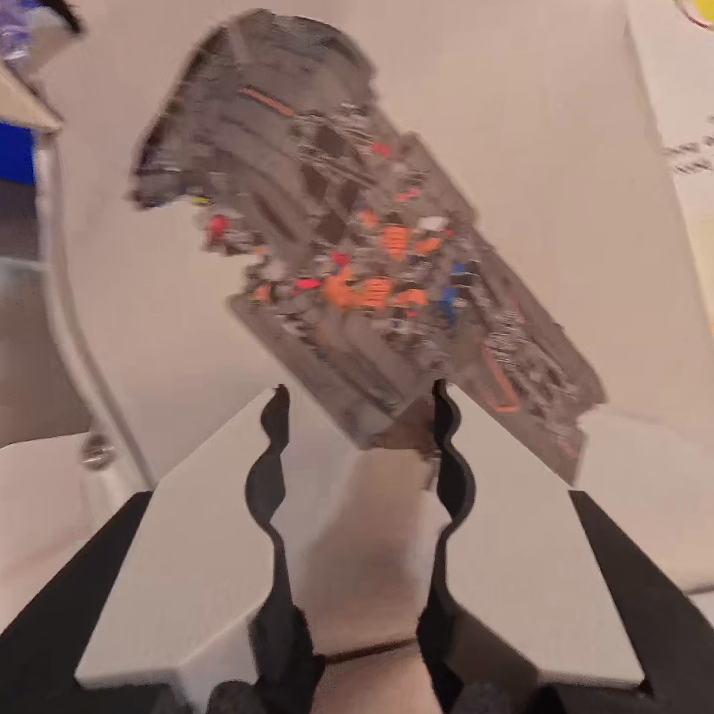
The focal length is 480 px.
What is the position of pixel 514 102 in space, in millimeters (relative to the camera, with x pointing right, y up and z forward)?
(49, 76, 165)

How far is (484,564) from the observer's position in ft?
0.24

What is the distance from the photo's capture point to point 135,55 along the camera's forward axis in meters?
0.19

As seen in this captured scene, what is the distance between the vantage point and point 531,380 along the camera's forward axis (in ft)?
0.47

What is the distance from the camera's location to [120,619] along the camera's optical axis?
0.206 ft

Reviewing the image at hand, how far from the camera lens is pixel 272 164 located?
169 mm

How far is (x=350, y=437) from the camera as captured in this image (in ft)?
0.47

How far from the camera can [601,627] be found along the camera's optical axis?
62 mm

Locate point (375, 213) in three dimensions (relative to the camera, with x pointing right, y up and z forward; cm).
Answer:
(0.6, 4.2, 16.1)

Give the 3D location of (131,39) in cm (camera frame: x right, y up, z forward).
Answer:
(-7.8, 10.7, 19.1)

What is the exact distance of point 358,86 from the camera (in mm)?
172

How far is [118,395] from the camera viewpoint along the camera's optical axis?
0.519ft

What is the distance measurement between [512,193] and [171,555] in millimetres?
141
